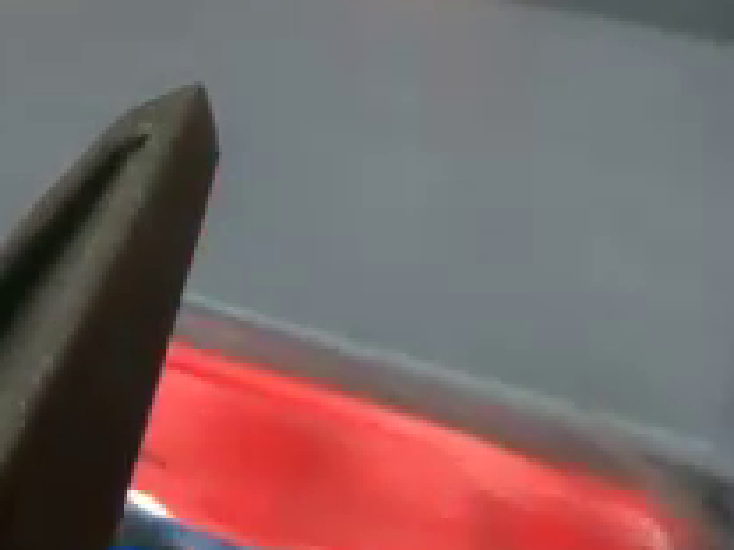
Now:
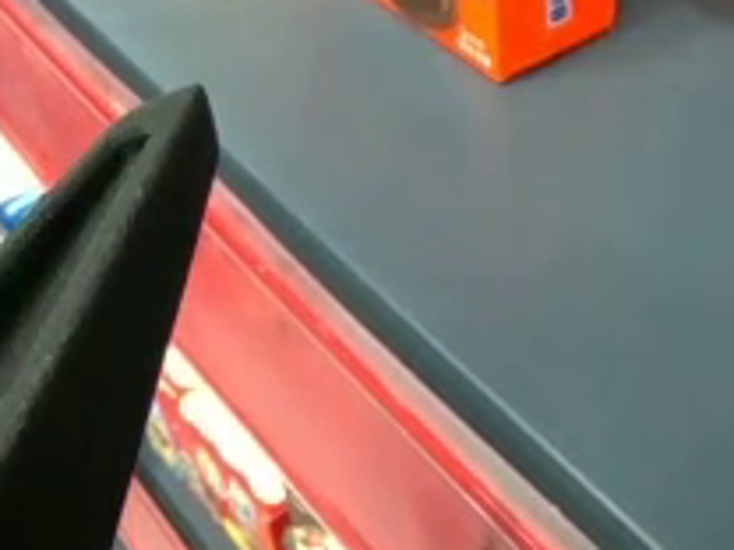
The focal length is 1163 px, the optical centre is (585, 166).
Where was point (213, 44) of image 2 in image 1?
out of view
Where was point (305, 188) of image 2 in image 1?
out of view
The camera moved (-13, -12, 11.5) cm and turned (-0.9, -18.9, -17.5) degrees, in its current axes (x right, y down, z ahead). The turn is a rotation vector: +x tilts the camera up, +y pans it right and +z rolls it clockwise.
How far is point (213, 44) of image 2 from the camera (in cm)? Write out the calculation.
Same point in image 1: out of view, so can't triangulate
Depth ≈ 34.4 cm
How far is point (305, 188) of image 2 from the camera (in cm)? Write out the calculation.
Same point in image 1: out of view, so can't triangulate
Depth ≈ 29.9 cm
